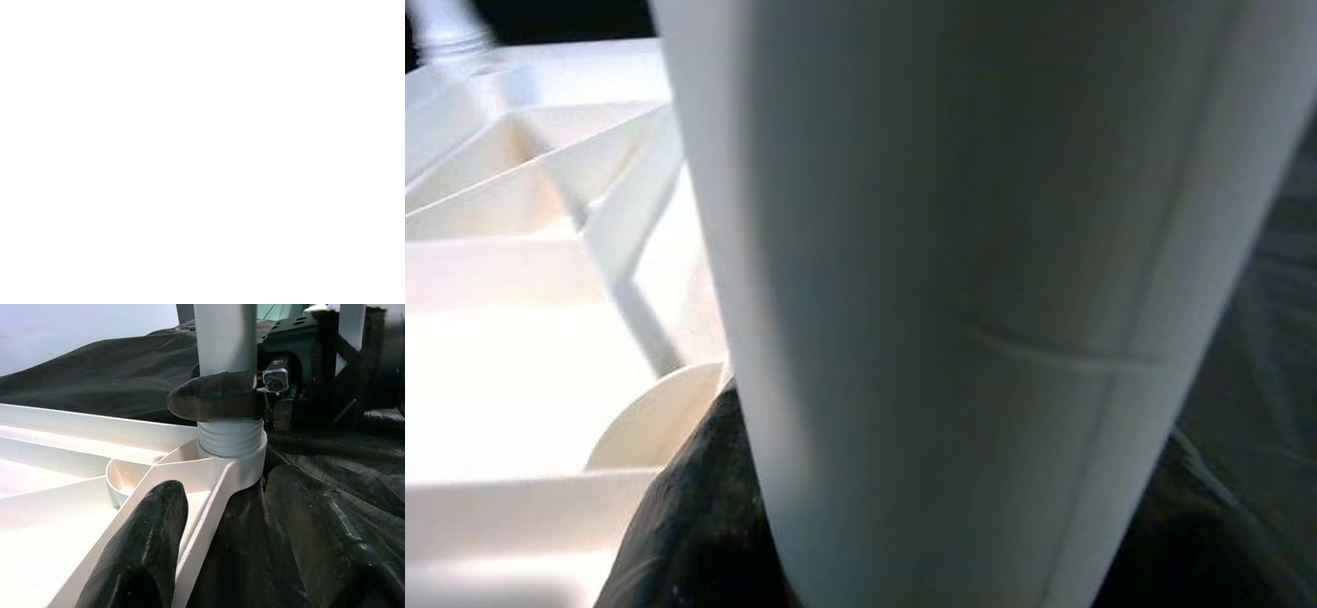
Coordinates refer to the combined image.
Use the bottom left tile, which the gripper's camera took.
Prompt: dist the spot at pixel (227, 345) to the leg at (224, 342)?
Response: 0.002 m

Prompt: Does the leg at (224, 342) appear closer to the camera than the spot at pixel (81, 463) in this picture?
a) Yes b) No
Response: a

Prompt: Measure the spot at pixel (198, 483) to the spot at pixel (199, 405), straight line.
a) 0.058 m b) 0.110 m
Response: a

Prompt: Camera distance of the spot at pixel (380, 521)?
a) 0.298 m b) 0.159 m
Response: b

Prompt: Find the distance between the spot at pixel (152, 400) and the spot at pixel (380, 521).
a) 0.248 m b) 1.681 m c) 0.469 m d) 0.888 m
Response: a

